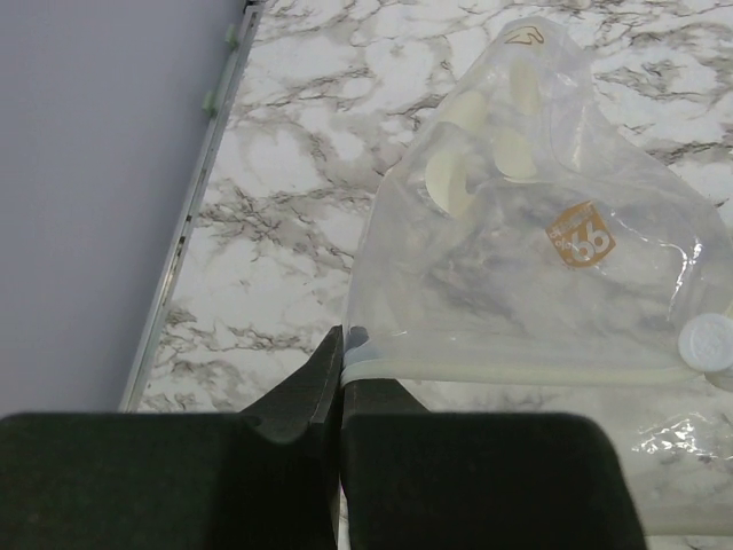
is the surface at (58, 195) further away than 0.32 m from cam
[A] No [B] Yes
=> [B] Yes
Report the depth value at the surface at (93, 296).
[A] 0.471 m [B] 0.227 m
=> [A] 0.471 m
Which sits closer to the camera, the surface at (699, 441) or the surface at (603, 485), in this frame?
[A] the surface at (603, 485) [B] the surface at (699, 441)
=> [A] the surface at (603, 485)
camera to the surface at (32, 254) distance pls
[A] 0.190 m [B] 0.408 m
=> [B] 0.408 m
